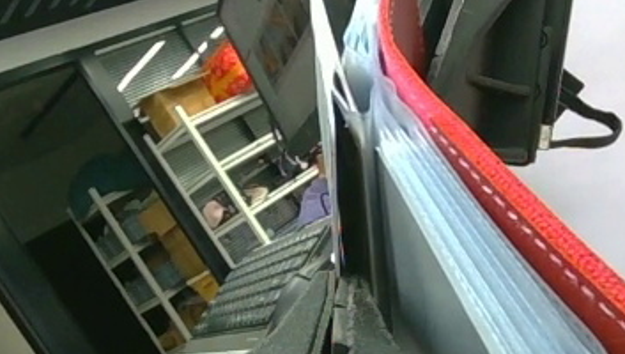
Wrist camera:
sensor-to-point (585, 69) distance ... 26.0 inches
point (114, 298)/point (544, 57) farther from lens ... point (114, 298)
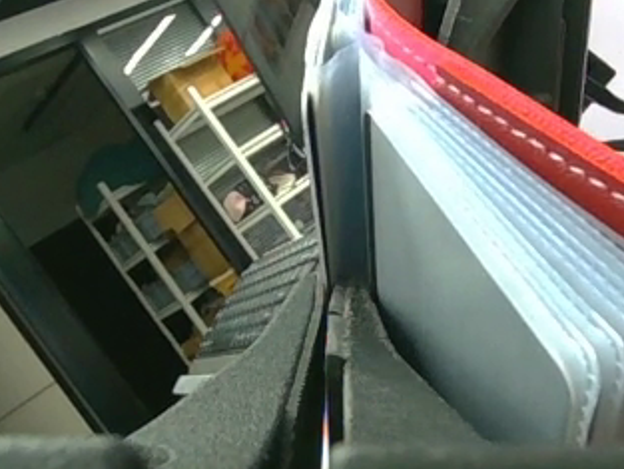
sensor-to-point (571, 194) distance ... 4.5 inches
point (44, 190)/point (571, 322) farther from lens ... point (44, 190)
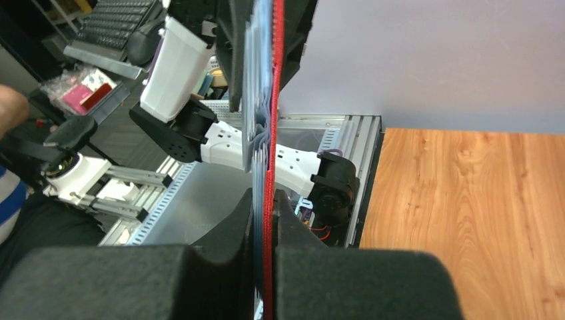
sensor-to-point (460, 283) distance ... 16.9 inches
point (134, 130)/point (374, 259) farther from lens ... point (134, 130)
